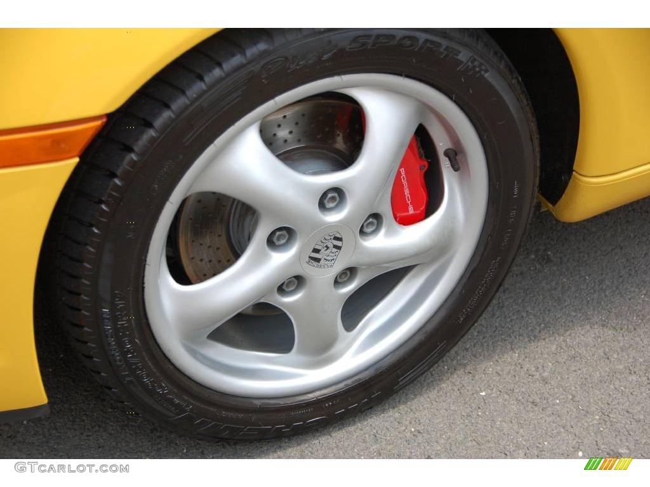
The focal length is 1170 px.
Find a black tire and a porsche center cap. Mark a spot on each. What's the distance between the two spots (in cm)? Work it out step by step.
Black tire: at (186, 134), depth ≈ 125.2 cm
Porsche center cap: at (327, 250), depth ≈ 144.3 cm
Offset in the image plane ≈ 19.7 cm
Depth offset = 144.3 − 125.2 = 19.1 cm
Distance = √(offset in the image plane² + depth offset²) = √(19.7² + 19.1²) = 27.4 cm
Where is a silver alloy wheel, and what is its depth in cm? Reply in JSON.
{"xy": [310, 227], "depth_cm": 140.4}
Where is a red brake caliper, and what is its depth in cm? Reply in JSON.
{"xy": [404, 181], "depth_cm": 151.2}
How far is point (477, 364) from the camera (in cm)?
171.4
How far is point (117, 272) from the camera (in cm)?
131.0
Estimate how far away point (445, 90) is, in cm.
136.5
